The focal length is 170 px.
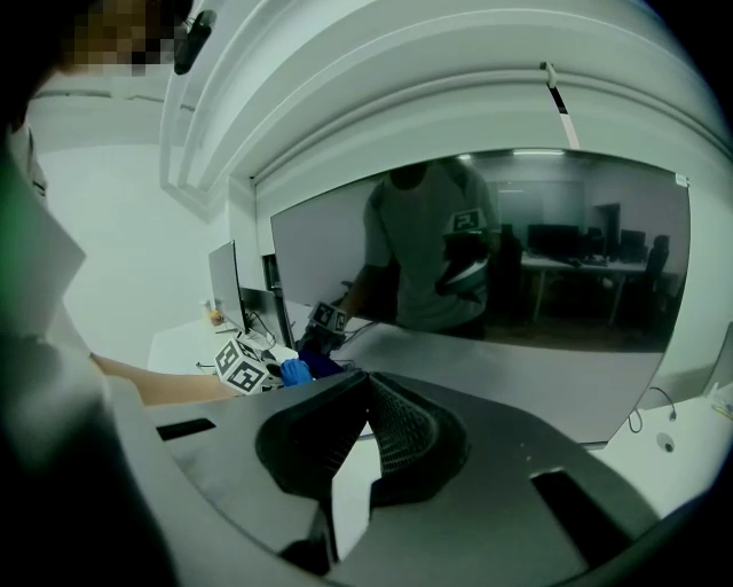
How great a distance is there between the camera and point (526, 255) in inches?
4.72

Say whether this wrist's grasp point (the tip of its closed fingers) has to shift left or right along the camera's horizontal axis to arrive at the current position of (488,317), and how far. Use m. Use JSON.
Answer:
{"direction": "right", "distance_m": 0.129}

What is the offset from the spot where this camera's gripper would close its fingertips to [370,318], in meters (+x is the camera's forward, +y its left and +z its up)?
(0.132, -0.013, 0.012)

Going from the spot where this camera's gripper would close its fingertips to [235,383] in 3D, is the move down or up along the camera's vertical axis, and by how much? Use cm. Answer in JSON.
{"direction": "down", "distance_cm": 11.9}

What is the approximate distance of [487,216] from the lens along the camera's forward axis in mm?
131

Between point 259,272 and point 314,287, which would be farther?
point 259,272

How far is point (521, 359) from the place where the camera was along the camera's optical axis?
0.461 ft

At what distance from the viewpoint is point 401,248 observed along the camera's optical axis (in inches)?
7.36

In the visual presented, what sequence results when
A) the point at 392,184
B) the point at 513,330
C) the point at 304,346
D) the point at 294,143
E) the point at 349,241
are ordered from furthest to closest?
the point at 294,143
the point at 304,346
the point at 349,241
the point at 392,184
the point at 513,330

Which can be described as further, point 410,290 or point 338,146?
point 338,146

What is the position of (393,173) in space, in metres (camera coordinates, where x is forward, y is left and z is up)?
(0.167, -0.029, 0.125)

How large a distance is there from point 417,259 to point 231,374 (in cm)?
34.9

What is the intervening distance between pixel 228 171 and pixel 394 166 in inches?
50.75

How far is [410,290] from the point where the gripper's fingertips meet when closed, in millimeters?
116

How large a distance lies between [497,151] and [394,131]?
2.145ft

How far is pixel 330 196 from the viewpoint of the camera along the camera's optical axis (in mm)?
222

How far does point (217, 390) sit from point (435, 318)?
404 mm

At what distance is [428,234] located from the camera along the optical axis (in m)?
0.17

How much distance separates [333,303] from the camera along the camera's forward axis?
27.2 centimetres

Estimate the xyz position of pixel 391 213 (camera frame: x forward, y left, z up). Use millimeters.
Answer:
(182, -27, 83)

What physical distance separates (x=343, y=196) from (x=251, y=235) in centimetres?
133.3

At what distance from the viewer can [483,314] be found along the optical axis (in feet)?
0.51

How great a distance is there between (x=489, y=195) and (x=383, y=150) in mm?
653

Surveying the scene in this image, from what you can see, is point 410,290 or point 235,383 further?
point 235,383

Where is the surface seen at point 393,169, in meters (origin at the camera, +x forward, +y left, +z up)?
(0.166, -0.029, 0.130)

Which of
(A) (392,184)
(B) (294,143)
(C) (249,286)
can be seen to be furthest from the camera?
(C) (249,286)

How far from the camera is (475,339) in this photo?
6.49 inches
